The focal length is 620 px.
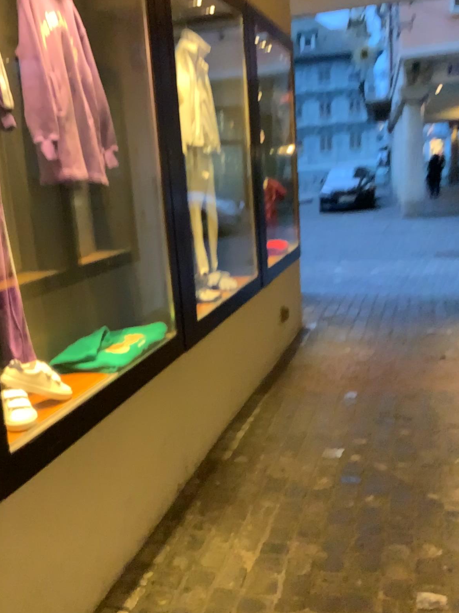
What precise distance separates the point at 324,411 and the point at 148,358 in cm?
149

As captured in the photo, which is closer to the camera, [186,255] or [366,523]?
[366,523]

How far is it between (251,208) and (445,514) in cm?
209

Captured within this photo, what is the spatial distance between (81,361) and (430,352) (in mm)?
2820

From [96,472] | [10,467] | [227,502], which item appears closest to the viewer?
[10,467]

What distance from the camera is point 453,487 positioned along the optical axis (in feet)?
8.25

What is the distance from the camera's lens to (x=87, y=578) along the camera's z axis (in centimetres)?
186

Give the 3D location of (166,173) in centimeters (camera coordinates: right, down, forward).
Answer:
(-25, -54, 251)

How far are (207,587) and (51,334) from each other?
3.24 feet

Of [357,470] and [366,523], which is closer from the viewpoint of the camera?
[366,523]

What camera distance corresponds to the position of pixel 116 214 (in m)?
2.47

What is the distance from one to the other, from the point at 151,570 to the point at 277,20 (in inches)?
147

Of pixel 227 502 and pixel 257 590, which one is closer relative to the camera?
pixel 257 590

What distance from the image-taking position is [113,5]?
2.32m

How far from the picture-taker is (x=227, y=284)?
3.60 m

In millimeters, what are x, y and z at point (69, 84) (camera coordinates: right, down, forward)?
(-563, -777, 2181)

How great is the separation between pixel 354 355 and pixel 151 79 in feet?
8.63

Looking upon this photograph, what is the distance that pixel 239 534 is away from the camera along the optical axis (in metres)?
2.29

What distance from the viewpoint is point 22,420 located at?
5.37 feet

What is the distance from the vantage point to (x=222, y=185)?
3773mm

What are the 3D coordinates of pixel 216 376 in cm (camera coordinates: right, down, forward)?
(-7, 35, 311)

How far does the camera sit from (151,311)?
8.55 feet

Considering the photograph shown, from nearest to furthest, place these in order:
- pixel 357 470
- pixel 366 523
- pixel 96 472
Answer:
pixel 96 472
pixel 366 523
pixel 357 470
